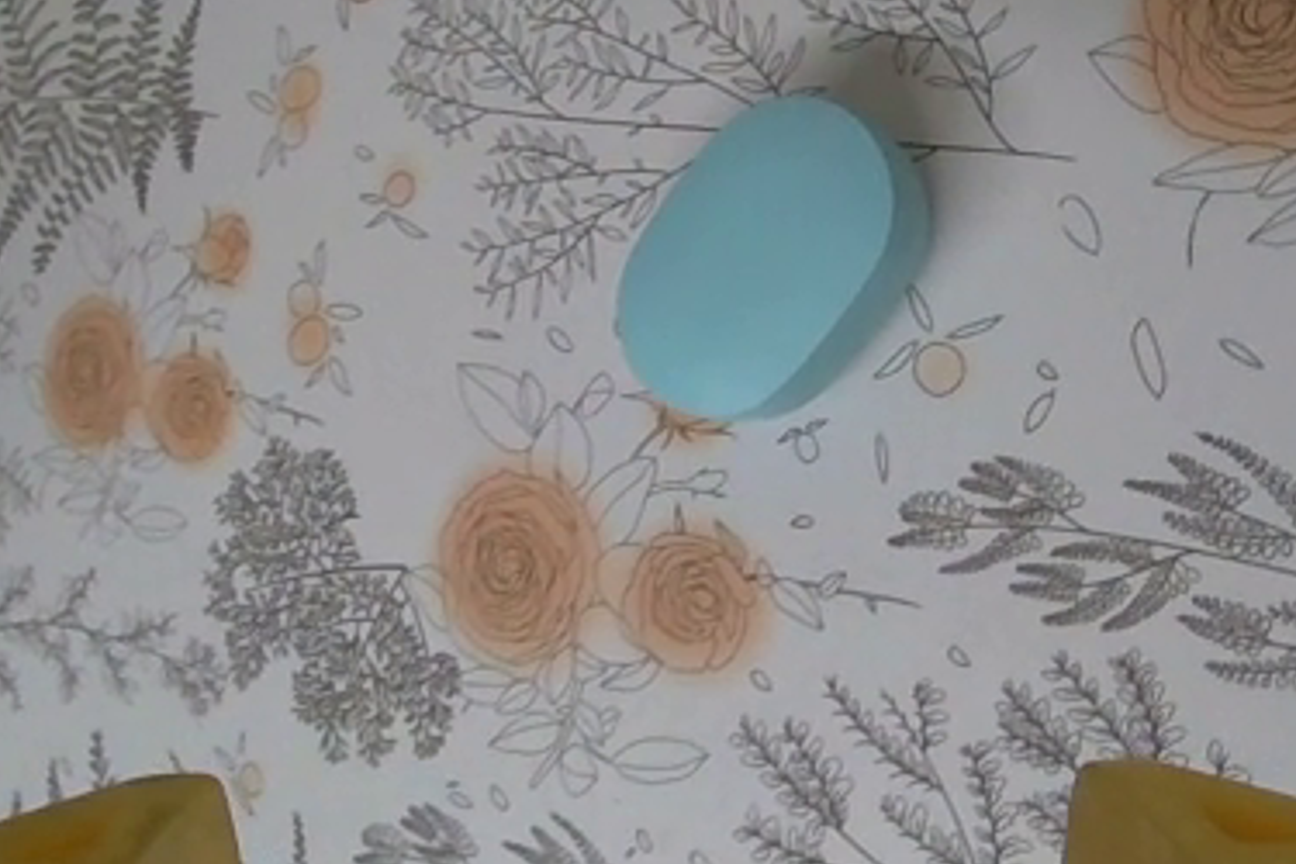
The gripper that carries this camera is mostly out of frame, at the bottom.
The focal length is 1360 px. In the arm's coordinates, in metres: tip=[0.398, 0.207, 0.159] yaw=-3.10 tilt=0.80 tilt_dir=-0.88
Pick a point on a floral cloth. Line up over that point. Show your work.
Floral cloth: pixel (84, 385)
Going straight down, the gripper lands at: (1125, 667)
Gap right in the picture ~ -0.260 m
Gap up in the picture ~ 0.067 m
Picture right, in the arm's axes = (cos(yaw), sin(yaw)) = (cos(-3.10), sin(-3.10)) = (-0.999, -0.042)
Picture up, in the arm's axes = (-sin(yaw), cos(yaw)) = (0.042, -0.999)
Move = gap right * picture right + gap up * picture up = -0.260 * (-0.999, -0.042) + 0.067 * (0.042, -0.999) = (0.263, -0.056) m
Goal = tip + move = (0.398, 0.207) + (0.263, -0.056) = (0.661, 0.151) m
Distance to move = sqrt(0.263**2 + (-0.056)**2) = 0.269 m
Lined up already (within 0.02 m)? 0.269 >= 0.02, so no
